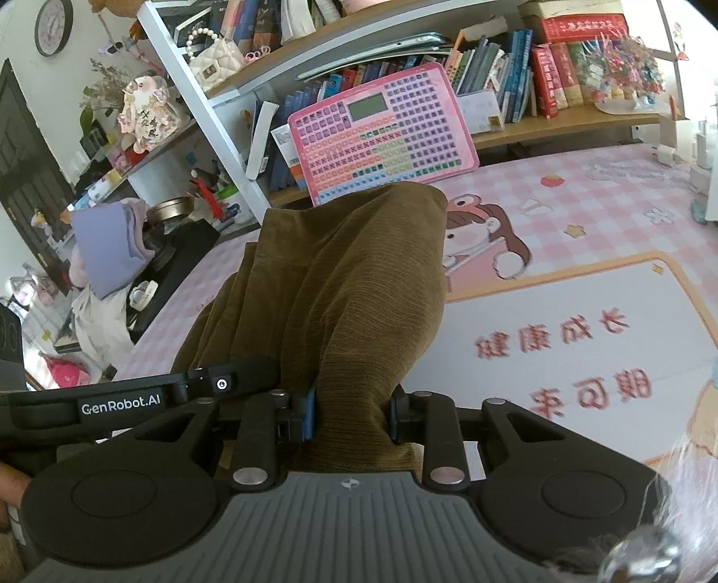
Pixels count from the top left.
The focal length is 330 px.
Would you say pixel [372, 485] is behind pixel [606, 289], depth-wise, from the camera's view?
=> no
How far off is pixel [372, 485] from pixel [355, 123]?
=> 62 centimetres
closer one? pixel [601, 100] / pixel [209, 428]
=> pixel [209, 428]
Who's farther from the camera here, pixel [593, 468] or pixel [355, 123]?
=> pixel [355, 123]
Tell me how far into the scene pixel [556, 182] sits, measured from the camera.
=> 40 centimetres
